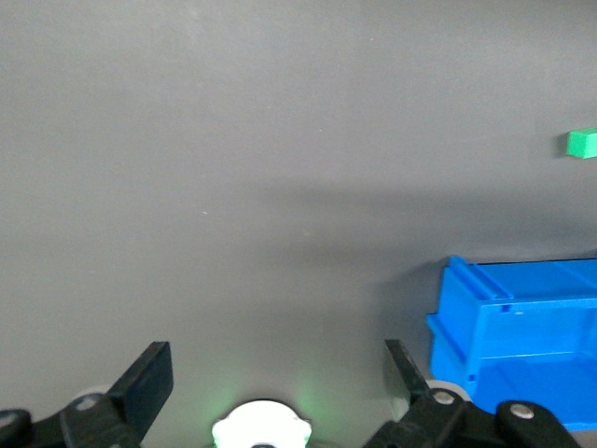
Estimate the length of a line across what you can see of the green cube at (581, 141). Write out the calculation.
Actual span: about 4.1 cm
Edge pixels: (581, 130), (581, 158)
Apparent span = 158 - 130 = 28 px
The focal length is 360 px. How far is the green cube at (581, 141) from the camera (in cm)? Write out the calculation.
Depth = focal length * actual span / apparent span = 360 * 4.1 / 28 = 52.7 cm
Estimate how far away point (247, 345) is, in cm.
64.6
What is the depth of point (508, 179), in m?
0.569
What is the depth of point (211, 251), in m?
0.577
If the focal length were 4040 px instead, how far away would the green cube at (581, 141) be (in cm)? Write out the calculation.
Depth = focal length * actual span / apparent span = 4040 * 4.1 / 28 = 591.6 cm
